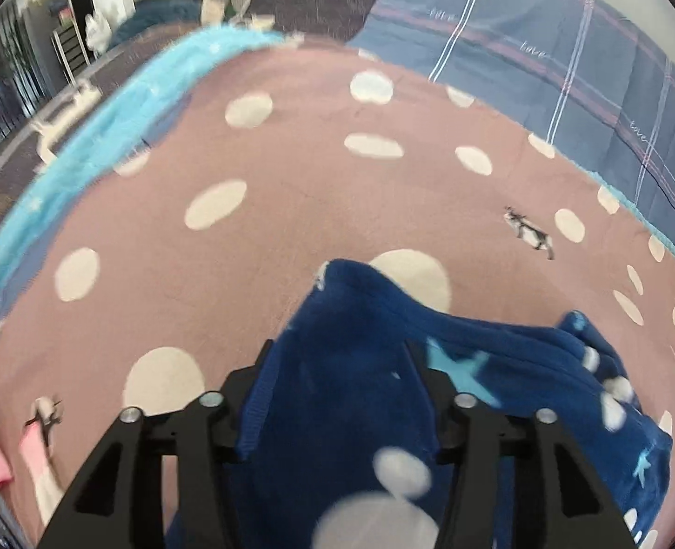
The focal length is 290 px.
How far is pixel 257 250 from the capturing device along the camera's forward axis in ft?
0.75

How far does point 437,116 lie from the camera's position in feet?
1.32

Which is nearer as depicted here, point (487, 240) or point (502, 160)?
point (487, 240)

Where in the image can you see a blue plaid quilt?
[570, 70]

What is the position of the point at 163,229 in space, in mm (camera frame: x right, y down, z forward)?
(-178, -46, 252)

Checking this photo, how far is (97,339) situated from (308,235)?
22.1 centimetres

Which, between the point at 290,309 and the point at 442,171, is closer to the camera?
the point at 290,309

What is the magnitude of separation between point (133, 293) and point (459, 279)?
28.2cm

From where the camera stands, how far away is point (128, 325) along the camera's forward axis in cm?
19.5

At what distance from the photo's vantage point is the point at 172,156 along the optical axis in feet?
1.02

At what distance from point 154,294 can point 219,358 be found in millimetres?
91

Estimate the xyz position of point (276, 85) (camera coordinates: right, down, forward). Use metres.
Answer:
(-0.095, -0.292, 0.368)

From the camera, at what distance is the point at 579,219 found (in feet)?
1.18

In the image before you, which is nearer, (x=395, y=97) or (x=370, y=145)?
(x=370, y=145)

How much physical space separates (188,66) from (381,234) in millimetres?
463

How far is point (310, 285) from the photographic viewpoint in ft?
0.69

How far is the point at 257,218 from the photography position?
0.25 metres

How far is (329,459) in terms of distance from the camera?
11.9cm
